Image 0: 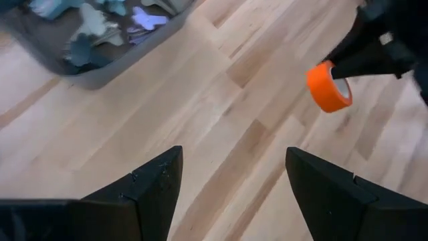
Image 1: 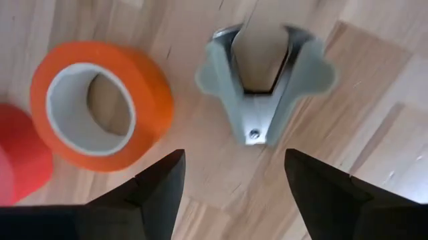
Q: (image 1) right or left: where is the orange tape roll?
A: left
